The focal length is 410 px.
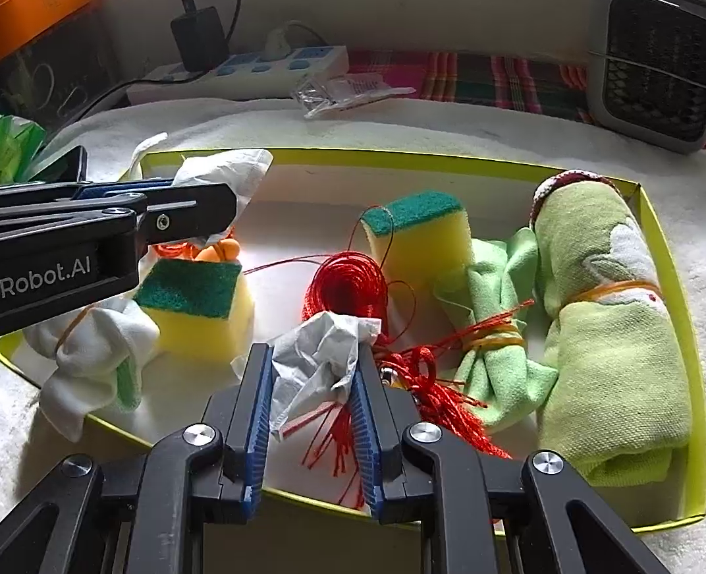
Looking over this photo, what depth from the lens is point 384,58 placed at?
1.244ft

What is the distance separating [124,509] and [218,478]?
0.021m

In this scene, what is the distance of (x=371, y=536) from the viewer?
0.378ft

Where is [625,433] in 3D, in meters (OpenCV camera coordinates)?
(0.074, 0.040, 0.085)

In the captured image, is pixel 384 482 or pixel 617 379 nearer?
pixel 384 482

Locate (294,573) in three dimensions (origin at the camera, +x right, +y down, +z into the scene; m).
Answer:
(-0.016, 0.095, 0.109)

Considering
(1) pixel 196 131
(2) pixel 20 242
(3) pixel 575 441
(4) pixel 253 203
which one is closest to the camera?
(2) pixel 20 242

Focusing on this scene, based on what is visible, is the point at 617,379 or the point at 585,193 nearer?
the point at 617,379

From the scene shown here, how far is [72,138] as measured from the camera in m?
0.326

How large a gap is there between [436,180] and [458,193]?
12 mm

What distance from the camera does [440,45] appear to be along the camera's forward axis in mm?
386

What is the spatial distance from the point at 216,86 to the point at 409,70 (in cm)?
19.1

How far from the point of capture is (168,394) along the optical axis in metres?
0.148

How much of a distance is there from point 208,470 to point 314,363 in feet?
0.155

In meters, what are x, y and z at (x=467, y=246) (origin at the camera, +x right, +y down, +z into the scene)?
(0.044, -0.015, 0.150)

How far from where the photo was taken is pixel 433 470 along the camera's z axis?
0.238 ft

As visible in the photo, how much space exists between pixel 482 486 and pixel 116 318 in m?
0.117

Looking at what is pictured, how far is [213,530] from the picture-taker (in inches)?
4.70

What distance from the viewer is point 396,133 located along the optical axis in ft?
0.816

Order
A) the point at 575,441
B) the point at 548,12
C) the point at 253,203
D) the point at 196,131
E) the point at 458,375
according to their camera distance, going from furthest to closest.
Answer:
1. the point at 548,12
2. the point at 196,131
3. the point at 253,203
4. the point at 458,375
5. the point at 575,441

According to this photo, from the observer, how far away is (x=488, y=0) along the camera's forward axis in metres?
0.328

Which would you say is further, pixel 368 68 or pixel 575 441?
pixel 368 68

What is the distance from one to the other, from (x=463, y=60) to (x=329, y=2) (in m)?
0.164
